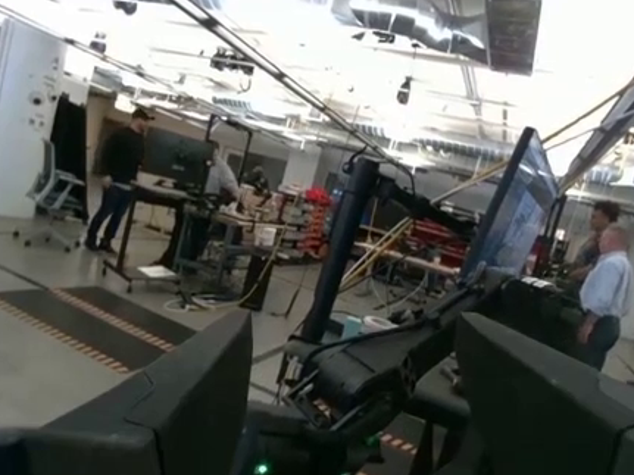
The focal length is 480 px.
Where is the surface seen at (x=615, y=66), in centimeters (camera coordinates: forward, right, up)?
(386.3, 241.1, 137.8)

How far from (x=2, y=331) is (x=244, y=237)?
2331mm

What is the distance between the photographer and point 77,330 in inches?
119.66

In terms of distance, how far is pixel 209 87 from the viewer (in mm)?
5428

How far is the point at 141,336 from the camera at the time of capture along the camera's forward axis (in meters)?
3.241

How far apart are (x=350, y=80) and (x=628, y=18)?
8.444ft

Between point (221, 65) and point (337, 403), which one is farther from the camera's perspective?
point (221, 65)

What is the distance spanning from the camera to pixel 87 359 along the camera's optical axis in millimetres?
2702

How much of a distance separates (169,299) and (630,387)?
172.72 inches

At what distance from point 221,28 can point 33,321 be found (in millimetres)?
3167

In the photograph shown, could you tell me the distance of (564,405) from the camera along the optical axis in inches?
2.66

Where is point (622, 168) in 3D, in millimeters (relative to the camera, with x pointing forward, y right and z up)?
(4843, 3107, 702)

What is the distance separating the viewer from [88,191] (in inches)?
189.36

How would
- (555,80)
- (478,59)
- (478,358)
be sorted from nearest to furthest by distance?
(478,358) < (478,59) < (555,80)

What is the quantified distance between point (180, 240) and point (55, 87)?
2142mm

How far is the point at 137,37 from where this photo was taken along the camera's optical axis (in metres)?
5.278

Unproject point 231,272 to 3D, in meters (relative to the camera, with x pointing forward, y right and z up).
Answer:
(4.874, -0.876, -0.363)

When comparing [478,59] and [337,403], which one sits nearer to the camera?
[337,403]

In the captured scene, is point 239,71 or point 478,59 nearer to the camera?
point 478,59

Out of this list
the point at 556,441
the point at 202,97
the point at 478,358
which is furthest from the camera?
the point at 202,97

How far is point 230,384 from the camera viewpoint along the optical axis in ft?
0.281

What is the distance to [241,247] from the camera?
4655 mm

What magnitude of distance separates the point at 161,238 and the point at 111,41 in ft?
7.388
